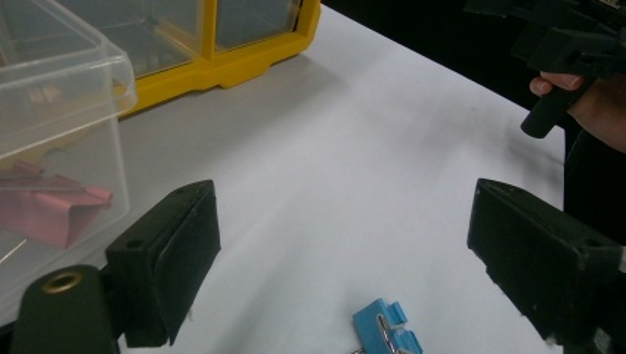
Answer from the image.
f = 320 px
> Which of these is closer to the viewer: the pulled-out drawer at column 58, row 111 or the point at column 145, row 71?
the pulled-out drawer at column 58, row 111
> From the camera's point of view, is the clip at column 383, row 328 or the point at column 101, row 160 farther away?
the clip at column 383, row 328
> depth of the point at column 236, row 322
roughly 147 mm
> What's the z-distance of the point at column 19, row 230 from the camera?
roughly 103 mm
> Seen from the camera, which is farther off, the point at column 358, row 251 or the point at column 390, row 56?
the point at column 390, row 56
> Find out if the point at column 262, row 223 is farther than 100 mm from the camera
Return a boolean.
true
